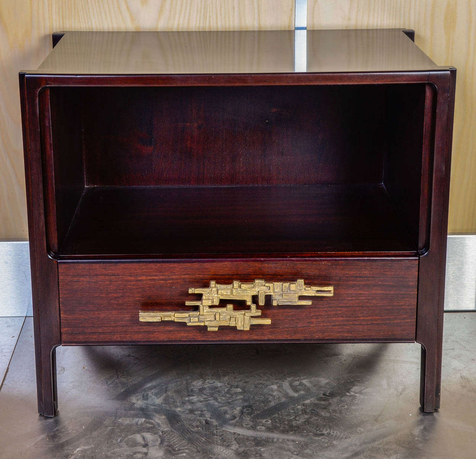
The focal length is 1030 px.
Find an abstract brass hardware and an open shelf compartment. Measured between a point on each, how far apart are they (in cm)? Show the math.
Abstract brass hardware: pixel (237, 293), depth ≈ 136.4 cm
Open shelf compartment: pixel (236, 169), depth ≈ 164.6 cm
Difference in the image plane ≈ 18.1 cm
Depth difference = 164.6 − 136.4 = 28.2 cm
Straight-line distance = √(difference in the image plane² + depth difference²) = √(18.1² + 28.2²) = 33.5 cm
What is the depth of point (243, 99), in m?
1.62
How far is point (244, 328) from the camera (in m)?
1.39
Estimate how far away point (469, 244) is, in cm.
172.4
